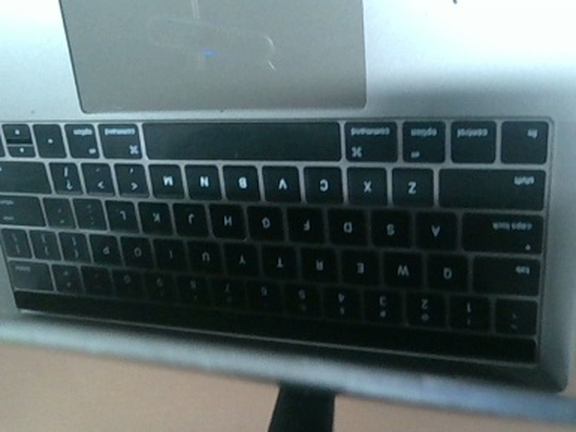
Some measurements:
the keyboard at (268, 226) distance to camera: 26 cm
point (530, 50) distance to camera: 20 cm
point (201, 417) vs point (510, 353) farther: point (201, 417)
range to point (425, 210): 23 cm
